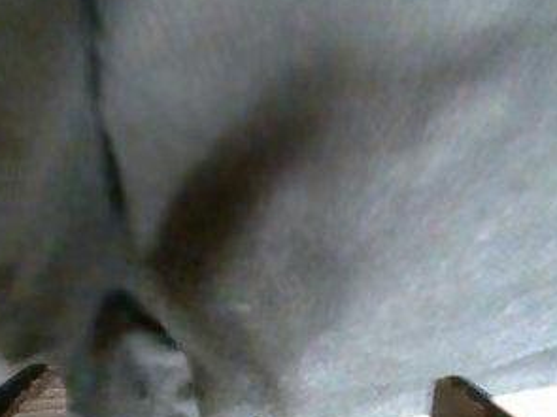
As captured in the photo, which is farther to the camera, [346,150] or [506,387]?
[506,387]

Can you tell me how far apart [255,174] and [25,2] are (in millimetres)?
61

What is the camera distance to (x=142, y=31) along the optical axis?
0.12 metres

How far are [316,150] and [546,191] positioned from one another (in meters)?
0.07

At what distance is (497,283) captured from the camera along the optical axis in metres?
0.18

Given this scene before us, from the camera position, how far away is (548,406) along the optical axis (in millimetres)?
243

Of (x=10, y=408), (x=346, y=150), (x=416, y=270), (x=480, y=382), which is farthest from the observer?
(x=480, y=382)

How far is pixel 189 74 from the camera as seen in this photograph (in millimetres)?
124

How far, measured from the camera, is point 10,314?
0.491 feet

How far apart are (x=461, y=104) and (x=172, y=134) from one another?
0.07 m

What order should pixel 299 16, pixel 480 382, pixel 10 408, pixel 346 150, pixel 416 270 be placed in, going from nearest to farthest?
pixel 10 408, pixel 299 16, pixel 346 150, pixel 416 270, pixel 480 382

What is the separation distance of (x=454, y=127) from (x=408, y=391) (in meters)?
0.11

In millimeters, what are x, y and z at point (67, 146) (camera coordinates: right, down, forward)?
(-44, -13, 126)

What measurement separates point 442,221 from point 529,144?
0.03 metres

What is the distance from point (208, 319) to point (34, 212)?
2.26 inches

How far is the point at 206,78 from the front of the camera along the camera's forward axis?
125 mm

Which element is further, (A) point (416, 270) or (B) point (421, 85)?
(A) point (416, 270)

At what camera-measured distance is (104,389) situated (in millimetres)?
177

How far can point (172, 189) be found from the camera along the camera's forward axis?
14.1 centimetres

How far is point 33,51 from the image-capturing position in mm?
112

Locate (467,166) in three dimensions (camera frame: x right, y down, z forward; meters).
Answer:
(0.046, -0.010, 0.152)

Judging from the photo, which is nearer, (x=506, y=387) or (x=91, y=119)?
(x=91, y=119)

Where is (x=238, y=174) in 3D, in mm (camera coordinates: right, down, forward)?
(-9, -8, 142)
